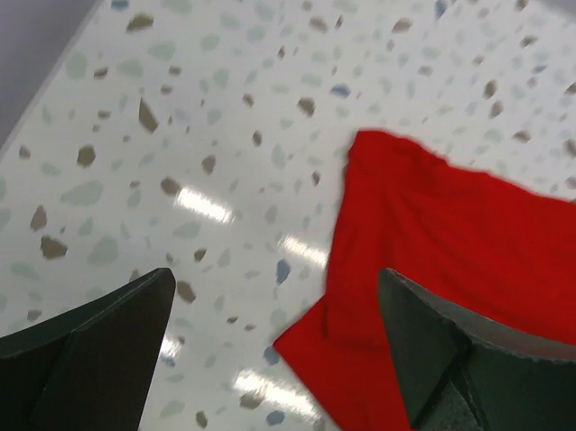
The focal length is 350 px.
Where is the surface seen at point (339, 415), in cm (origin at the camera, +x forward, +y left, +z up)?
(30.0, -4.4, -17.3)

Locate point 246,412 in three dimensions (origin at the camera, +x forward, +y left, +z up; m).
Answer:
(0.293, 0.035, -0.166)

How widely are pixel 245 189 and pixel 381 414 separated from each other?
23.3cm

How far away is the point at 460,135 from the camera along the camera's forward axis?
1.172 feet

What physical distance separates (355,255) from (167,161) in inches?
7.41

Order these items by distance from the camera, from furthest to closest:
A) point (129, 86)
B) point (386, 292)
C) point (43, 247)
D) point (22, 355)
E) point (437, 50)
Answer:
point (437, 50) → point (129, 86) → point (43, 247) → point (386, 292) → point (22, 355)

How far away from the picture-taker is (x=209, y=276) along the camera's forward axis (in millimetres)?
304

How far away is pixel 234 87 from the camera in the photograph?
33.0 cm

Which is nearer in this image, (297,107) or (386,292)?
(386,292)

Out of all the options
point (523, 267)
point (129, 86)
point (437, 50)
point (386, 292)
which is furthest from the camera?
point (437, 50)

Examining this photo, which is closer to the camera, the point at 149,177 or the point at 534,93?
the point at 149,177

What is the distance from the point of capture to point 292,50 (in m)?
0.343

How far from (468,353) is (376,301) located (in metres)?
0.252

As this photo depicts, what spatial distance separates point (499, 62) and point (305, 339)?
356 mm

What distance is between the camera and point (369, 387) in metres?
0.306

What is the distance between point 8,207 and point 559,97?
55.2 cm

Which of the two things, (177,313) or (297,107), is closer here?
(177,313)

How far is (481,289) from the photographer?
1.084ft

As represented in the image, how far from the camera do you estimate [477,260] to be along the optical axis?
33.4 cm

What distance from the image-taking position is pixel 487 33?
1.243 feet

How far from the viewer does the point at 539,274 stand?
1.115 ft

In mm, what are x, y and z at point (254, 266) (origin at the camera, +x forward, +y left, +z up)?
(310, 30, -45)

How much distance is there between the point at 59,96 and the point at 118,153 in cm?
7.2
